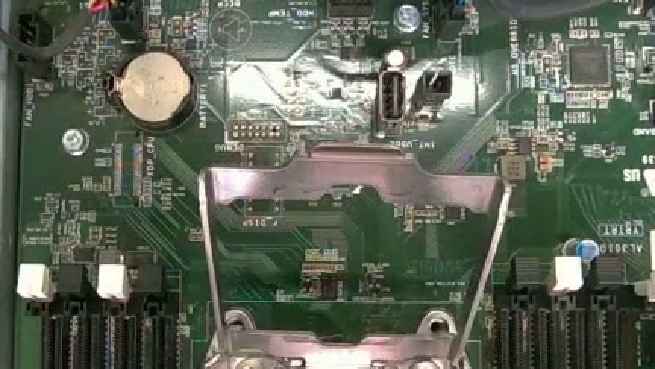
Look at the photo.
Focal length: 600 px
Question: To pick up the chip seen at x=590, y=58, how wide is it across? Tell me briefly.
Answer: 1 cm or so.

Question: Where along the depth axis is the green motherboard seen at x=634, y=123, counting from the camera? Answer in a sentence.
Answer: The green motherboard seen at x=634, y=123 sits about 17 cm away.

